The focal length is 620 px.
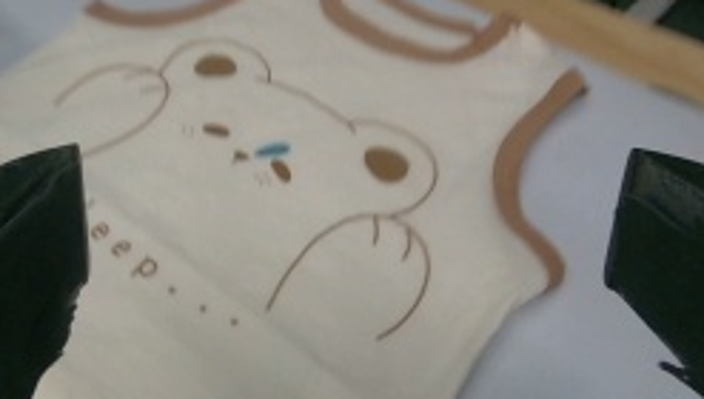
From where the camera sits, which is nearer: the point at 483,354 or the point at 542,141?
the point at 483,354

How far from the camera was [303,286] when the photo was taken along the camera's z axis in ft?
0.809

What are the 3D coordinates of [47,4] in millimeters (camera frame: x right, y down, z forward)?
(-188, -120, 355)

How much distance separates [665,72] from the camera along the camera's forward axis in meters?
0.399

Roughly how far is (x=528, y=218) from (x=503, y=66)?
10.7cm

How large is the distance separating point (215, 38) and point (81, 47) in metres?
0.076

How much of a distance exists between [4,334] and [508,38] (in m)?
0.341

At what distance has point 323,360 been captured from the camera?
0.228 m

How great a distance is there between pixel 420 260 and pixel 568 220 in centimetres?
7.2

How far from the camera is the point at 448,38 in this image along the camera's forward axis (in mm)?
364

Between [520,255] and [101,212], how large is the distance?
177 millimetres

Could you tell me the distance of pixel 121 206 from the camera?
0.262 metres

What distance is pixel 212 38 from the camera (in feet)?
1.135

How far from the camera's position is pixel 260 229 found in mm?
262

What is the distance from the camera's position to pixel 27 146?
27.7 centimetres

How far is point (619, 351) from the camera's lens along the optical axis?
245 mm

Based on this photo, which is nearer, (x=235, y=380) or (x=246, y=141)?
(x=235, y=380)

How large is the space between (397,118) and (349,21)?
0.087 m

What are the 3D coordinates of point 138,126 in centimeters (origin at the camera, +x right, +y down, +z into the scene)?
(-10.5, -3.6, 29.4)

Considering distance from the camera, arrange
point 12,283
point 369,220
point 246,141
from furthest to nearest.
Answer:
1. point 246,141
2. point 369,220
3. point 12,283

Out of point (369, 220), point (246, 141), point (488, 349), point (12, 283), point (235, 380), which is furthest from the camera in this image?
point (246, 141)

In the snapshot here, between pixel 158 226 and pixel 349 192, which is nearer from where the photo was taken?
pixel 158 226

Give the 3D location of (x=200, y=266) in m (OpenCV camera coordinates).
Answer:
(-0.061, 0.027, 0.247)
